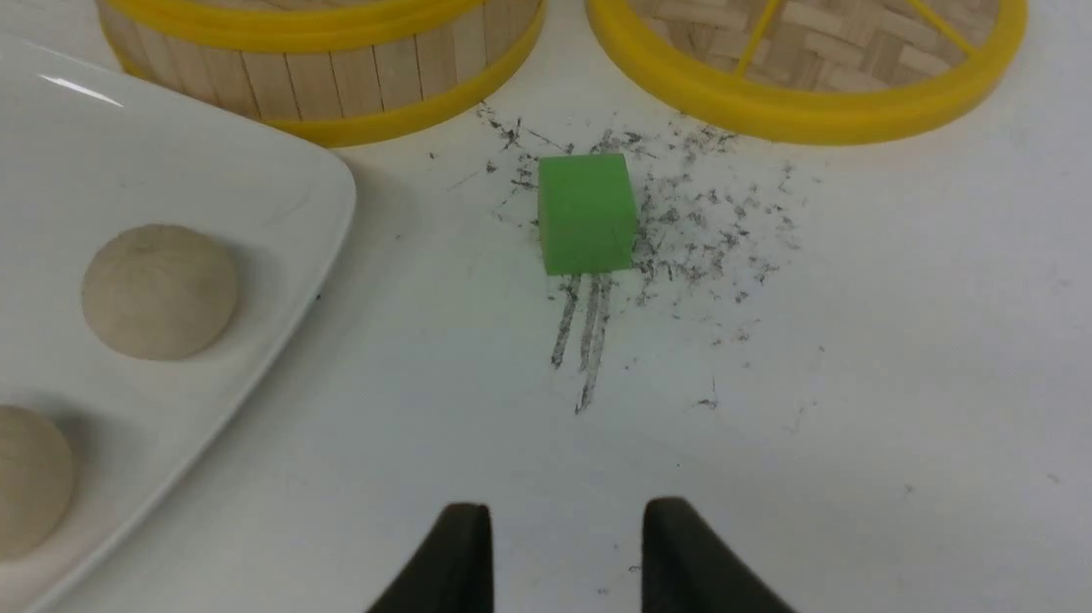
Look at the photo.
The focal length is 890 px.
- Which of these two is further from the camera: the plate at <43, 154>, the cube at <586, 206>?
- The plate
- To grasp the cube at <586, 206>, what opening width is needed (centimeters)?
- About 3.8 cm
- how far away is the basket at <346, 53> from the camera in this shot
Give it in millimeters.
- About 368 mm
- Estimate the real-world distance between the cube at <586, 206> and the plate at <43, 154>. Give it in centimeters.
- About 24.1 cm
